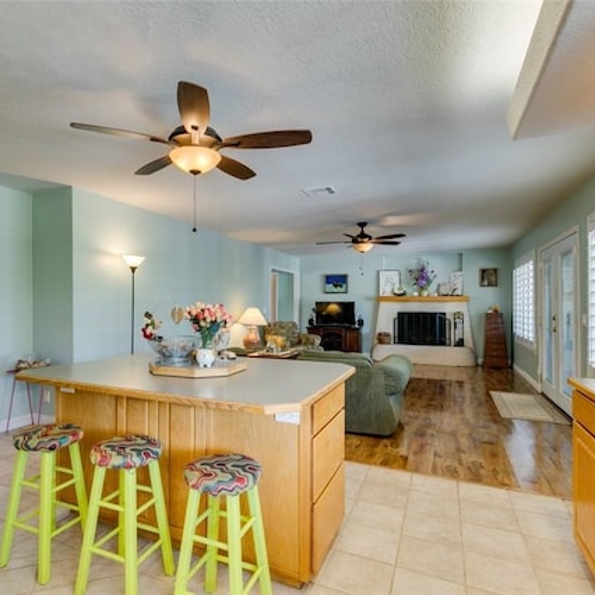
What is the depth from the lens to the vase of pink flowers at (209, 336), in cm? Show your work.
Opposite edges: (207, 303), (207, 368)
Physical span across the line of sight ≈ 38.1 cm
Span in pixels = 368 - 303 = 65 px
Focal length ≈ 410 px
Depth = focal length × physical span / span in pixels = 410 × 38.1 / 65 = 240.3 cm
